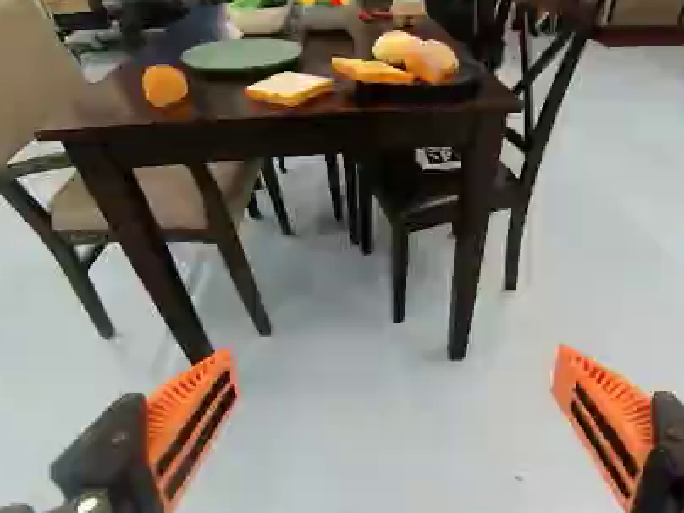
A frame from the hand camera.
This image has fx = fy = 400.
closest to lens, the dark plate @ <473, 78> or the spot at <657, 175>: dark plate @ <473, 78>
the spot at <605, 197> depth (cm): 174.1
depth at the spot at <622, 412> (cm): 11.9
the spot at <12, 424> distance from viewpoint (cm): 112.7
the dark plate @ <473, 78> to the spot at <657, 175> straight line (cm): 178.8
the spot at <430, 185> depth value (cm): 103.6
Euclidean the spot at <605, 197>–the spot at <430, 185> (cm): 121.5
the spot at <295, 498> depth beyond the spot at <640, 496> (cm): 79.0
